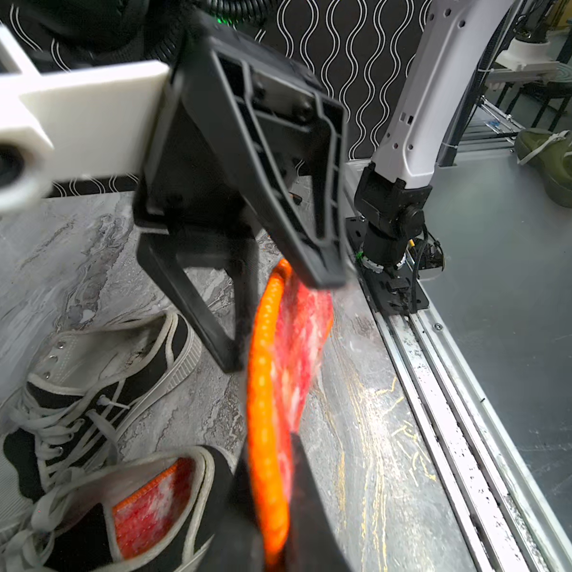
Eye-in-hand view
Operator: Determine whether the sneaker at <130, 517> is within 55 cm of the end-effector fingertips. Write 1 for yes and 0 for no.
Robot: 1
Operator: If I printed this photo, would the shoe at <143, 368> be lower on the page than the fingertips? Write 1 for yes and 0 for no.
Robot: 0.
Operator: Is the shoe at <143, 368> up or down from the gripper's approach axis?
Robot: It's down in the gripper's frame.
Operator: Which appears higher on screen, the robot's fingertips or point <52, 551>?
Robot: The robot's fingertips are higher in the picture.
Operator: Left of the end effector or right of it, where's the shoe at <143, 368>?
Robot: Should be left.
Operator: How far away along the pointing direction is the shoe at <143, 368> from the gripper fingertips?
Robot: Around 17.5 cm to go.
